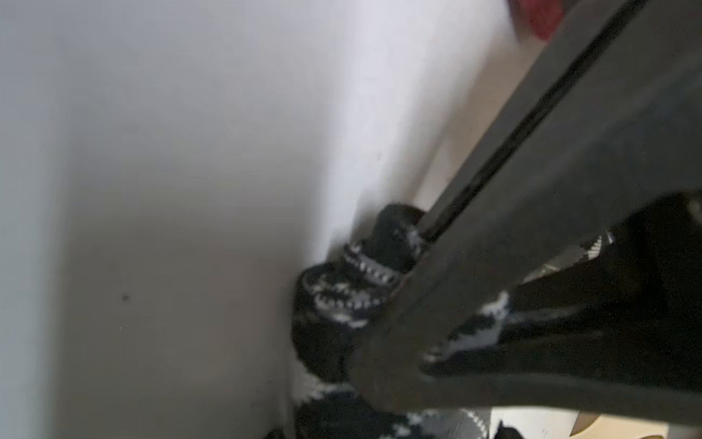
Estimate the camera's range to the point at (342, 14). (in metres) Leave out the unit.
0.070

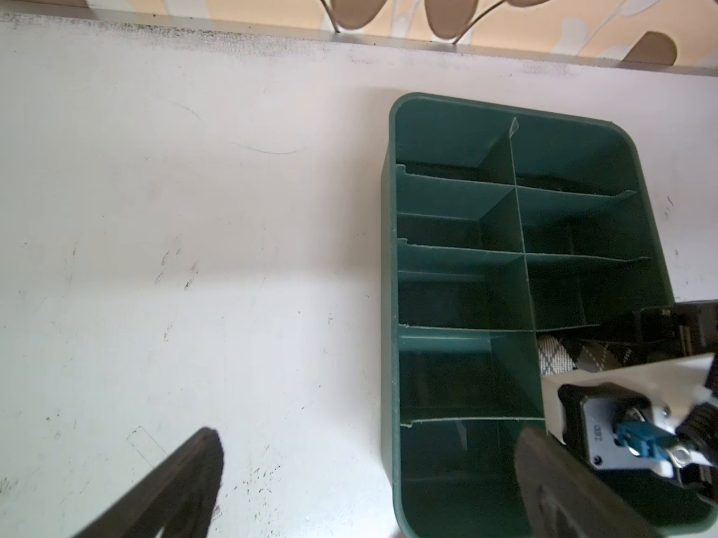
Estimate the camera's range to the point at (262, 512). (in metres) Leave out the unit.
0.241

